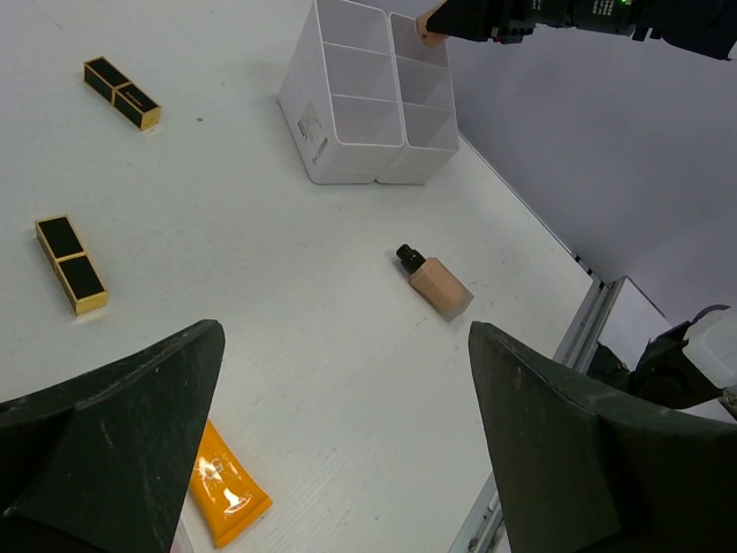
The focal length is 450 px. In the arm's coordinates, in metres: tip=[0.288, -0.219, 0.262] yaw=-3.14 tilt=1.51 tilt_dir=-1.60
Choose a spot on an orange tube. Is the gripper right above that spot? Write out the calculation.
Orange tube: pixel (232, 500)
Spot straight below the gripper: (198, 474)
Offset right in the picture ≈ 0.024 m
Offset up in the picture ≈ -0.017 m
Picture right, in the arm's axes = (cos(yaw), sin(yaw)) = (cos(-3.14), sin(-3.14)) = (-1.000, -0.002)
Picture up, in the arm's axes = (-sin(yaw), cos(yaw)) = (0.002, -1.000)
Move = offset right · picture right + offset up · picture up = 0.024 · (-1.000, -0.002) + (-0.017) · (0.002, -1.000) = (-0.024, 0.017) m
Target = tip + move = (0.288, -0.219) + (-0.024, 0.017) = (0.264, -0.202) m
Distance to move = √((-0.024)² + 0.017²) = 0.029 m
Lined up (within 0.02 m)? 0.029 ≥ 0.02, so no
